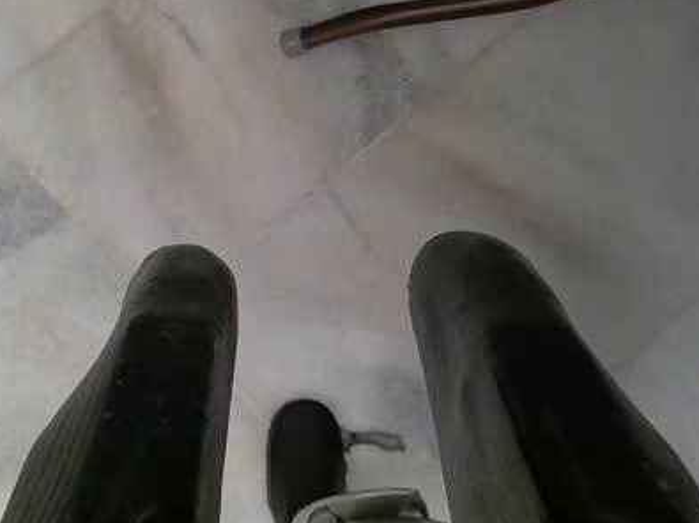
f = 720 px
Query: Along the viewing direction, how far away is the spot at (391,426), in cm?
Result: about 66.6 centimeters
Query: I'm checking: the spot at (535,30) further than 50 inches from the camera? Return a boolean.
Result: false
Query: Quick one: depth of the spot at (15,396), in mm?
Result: about 621 millimeters
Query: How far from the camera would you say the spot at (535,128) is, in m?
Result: about 0.725 meters
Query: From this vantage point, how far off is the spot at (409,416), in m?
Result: about 0.669 meters
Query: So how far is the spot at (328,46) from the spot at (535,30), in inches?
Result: about 8.3 inches
